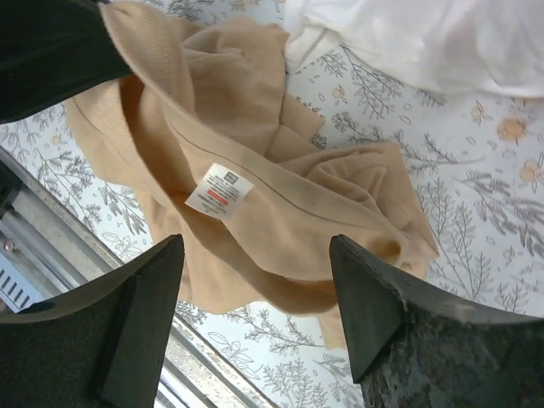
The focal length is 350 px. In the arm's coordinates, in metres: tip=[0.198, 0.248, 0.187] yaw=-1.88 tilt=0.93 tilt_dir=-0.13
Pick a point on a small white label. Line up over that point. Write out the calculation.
Small white label: at (222, 189)
Spot straight below the gripper: (277, 232)
Error right in the image ≈ -0.026 m
Error up in the image ≈ 0.023 m
Image right, in the arm's axes = (cos(yaw), sin(yaw)) = (cos(-1.88), sin(-1.88)) = (-0.304, -0.953)
Image up, in the arm's axes = (-sin(yaw), cos(yaw)) = (0.953, -0.304)
Move = error right × image right + error up × image up = -0.026 × (-0.304, -0.953) + 0.023 × (0.953, -0.304) = (0.030, 0.018) m
Target = tip + move = (0.198, 0.248) + (0.030, 0.018) = (0.228, 0.266) m
Length of the move = √(0.030² + 0.018²) = 0.035 m
Already lined up (within 0.02 m)? 0.035 ≥ 0.02, so no
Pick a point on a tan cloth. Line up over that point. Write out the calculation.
Tan cloth: at (204, 101)
Spot straight below the gripper: (277, 232)
Error right in the image ≈ -0.070 m
Error up in the image ≈ 0.097 m
Image right, in the arm's axes = (cos(yaw), sin(yaw)) = (cos(-1.88), sin(-1.88)) = (-0.304, -0.953)
Image up, in the arm's axes = (-sin(yaw), cos(yaw)) = (0.953, -0.304)
Move = error right × image right + error up × image up = -0.070 × (-0.304, -0.953) + 0.097 × (0.953, -0.304) = (0.114, 0.037) m
Target = tip + move = (0.198, 0.248) + (0.114, 0.037) = (0.312, 0.285) m
Length of the move = √(0.114² + 0.037²) = 0.120 m
Already lined up (within 0.02 m)? 0.120 ≥ 0.02, so no
